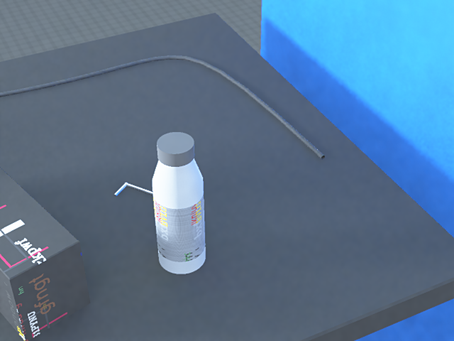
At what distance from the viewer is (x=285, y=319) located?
0.63 metres

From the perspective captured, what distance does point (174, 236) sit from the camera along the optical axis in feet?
2.10

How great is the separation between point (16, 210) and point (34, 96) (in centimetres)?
30.4

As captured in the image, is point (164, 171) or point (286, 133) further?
point (286, 133)

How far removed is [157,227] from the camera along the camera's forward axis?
65.1 centimetres

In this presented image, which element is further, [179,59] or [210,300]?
[179,59]

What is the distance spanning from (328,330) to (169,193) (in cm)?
17.2

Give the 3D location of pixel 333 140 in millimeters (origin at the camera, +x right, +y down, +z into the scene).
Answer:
(117, -33, 826)

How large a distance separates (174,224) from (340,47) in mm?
417

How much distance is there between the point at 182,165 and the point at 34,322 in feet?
0.57

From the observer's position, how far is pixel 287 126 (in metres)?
0.84

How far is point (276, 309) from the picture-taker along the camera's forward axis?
2.087ft

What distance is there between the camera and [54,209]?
737 mm

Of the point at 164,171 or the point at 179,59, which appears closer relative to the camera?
the point at 164,171

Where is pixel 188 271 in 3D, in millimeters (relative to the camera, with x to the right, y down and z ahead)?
(-34, 89, 668)

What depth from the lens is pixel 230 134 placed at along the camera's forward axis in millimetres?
835

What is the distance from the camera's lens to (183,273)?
2.195 ft
